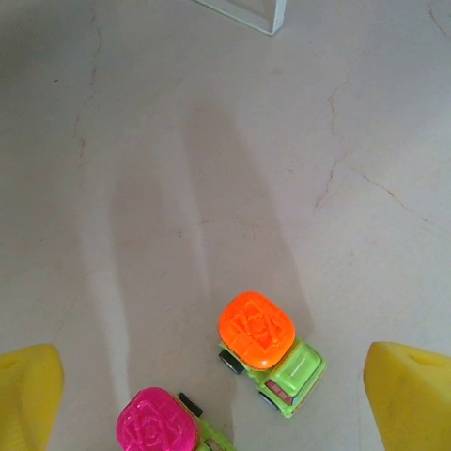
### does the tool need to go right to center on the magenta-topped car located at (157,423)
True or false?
false

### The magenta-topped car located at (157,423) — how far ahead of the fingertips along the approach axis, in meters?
0.020m

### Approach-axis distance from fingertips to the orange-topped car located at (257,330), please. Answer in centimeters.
4.4cm

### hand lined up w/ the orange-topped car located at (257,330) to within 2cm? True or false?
false

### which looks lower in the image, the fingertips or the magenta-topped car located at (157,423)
the magenta-topped car located at (157,423)

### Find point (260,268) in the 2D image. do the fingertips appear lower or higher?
lower

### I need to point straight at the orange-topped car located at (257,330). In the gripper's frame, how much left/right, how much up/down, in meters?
right by 0.018m and down by 0.028m

